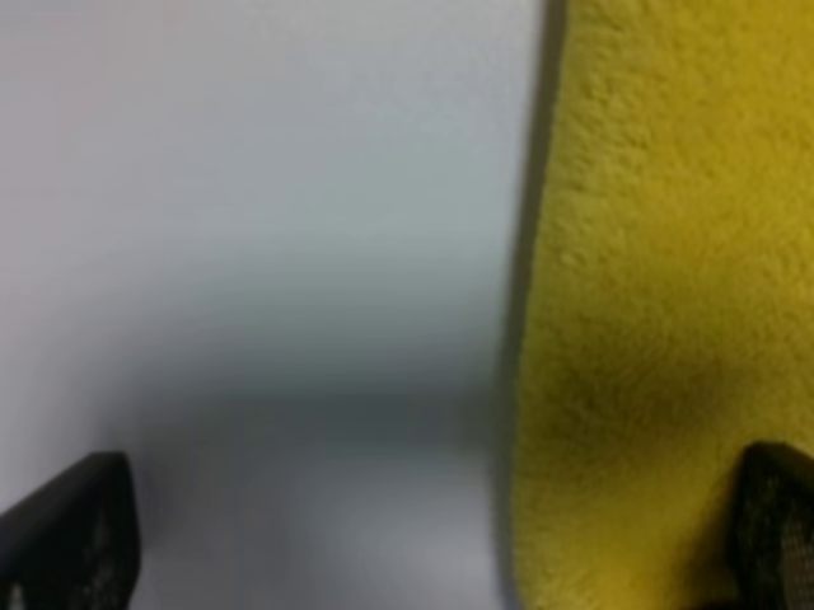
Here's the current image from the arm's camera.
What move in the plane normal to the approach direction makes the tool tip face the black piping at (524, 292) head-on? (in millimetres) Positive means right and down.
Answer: +14, -32
